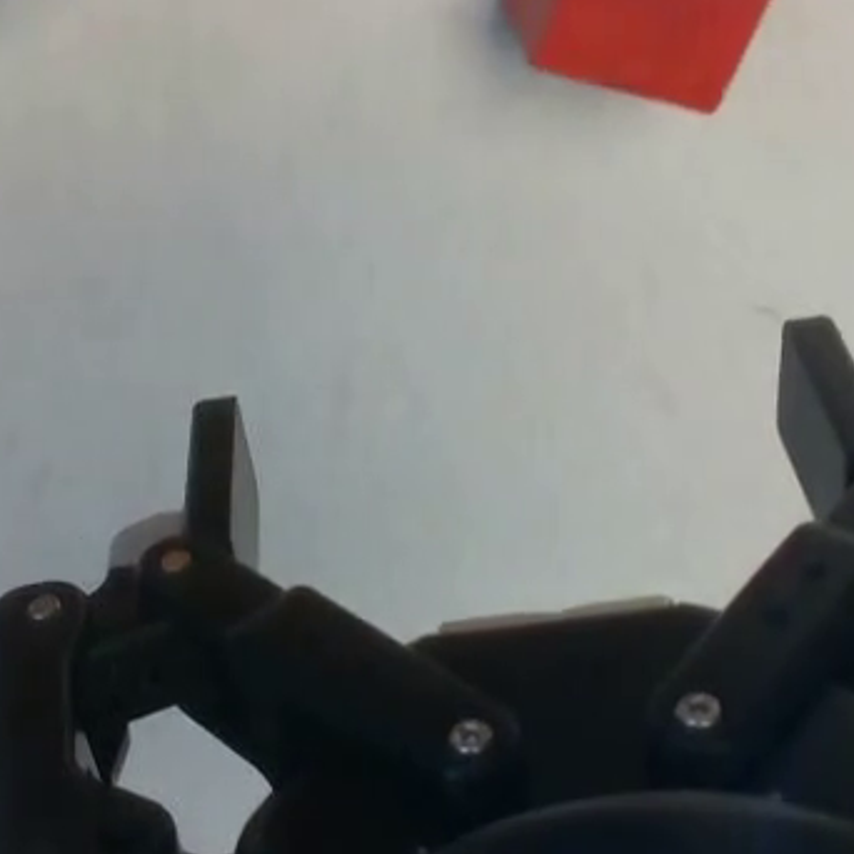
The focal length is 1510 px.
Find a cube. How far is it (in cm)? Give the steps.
Location: (638, 33)
Edges: (520, 47), (747, 47)
Span in pixels = 747 − 520 = 227 px
True span ≈ 5.2 cm
Distance = focal length × true span / span in pixels = 1510 × 5.2 / 227 = 34.6 cm
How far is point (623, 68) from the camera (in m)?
0.357
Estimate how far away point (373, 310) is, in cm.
45.0
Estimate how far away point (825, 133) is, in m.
0.425
